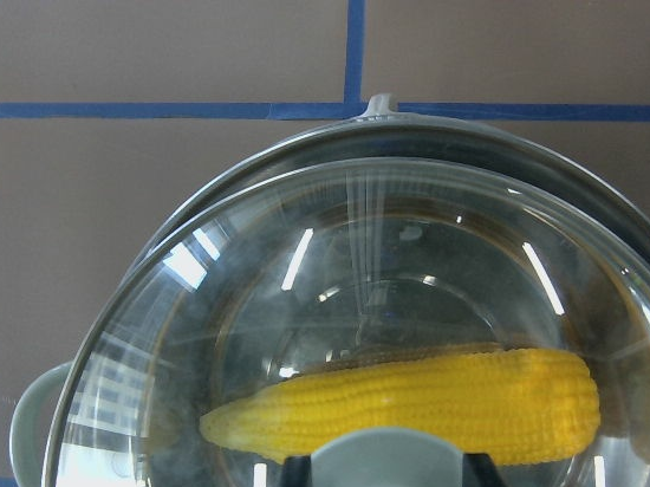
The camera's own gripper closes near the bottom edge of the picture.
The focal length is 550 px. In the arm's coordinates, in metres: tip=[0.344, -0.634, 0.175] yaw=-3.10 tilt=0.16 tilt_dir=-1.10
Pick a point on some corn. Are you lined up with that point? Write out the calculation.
Corn: at (520, 407)
Going straight down, the gripper lands at: (386, 485)
Error right in the picture ~ 0.056 m
Error up in the picture ~ 0.010 m
Picture right, in the arm's axes = (cos(yaw), sin(yaw)) = (cos(-3.10), sin(-3.10)) = (-0.999, -0.042)
Picture up, in the arm's axes = (-sin(yaw), cos(yaw)) = (0.042, -0.999)
Move = error right * picture right + error up * picture up = 0.056 * (-0.999, -0.042) + 0.010 * (0.042, -0.999) = (-0.056, -0.012) m
New position = tip + move = (0.344, -0.634) + (-0.056, -0.012) = (0.288, -0.646) m
Length of the move = sqrt((-0.056)**2 + (-0.012)**2) = 0.057 m
Lined up (within 0.02 m)? 0.057 >= 0.02, so no
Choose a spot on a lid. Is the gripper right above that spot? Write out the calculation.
Lid: at (340, 265)
Going straight down, the gripper lands at: (386, 485)
Error right in the picture ~ -0.021 m
Error up in the picture ~ 0.074 m
Picture right, in the arm's axes = (cos(yaw), sin(yaw)) = (cos(-3.10), sin(-3.10)) = (-0.999, -0.042)
Picture up, in the arm's axes = (-sin(yaw), cos(yaw)) = (0.042, -0.999)
Move = error right * picture right + error up * picture up = -0.021 * (-0.999, -0.042) + 0.074 * (0.042, -0.999) = (0.024, -0.073) m
New position = tip + move = (0.344, -0.634) + (0.024, -0.073) = (0.368, -0.707) m
Length of the move = sqrt(0.024**2 + (-0.073)**2) = 0.077 m
Lined up (within 0.02 m)? 0.077 >= 0.02, so no
